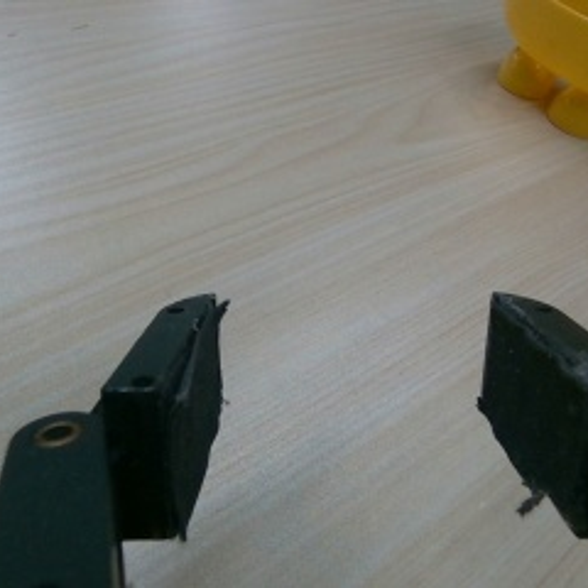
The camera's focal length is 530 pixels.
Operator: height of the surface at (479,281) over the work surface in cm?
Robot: 0.0 cm
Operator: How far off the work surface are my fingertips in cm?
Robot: 5.1 cm
